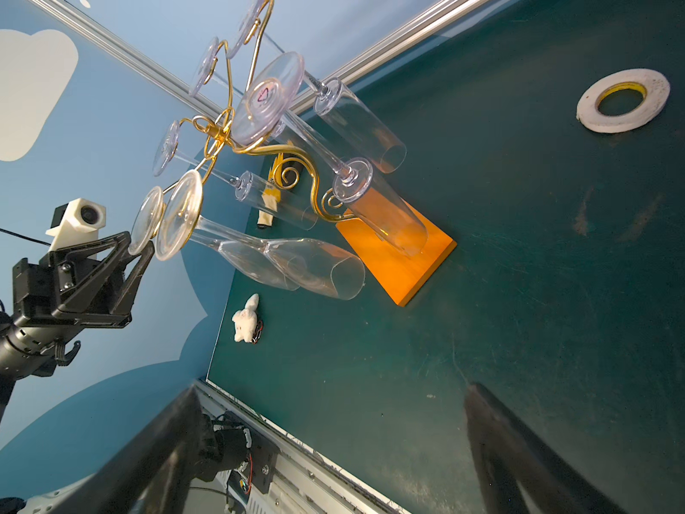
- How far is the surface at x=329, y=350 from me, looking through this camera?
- 20.9 in or so.
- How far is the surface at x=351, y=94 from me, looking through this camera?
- 12.7 in or so.
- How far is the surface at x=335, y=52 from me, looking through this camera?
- 24.4 in or so.
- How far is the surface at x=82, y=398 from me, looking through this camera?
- 25.7 in or so.
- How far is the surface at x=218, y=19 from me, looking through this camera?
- 22.9 in or so.
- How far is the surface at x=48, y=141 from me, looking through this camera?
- 23.5 in or so.
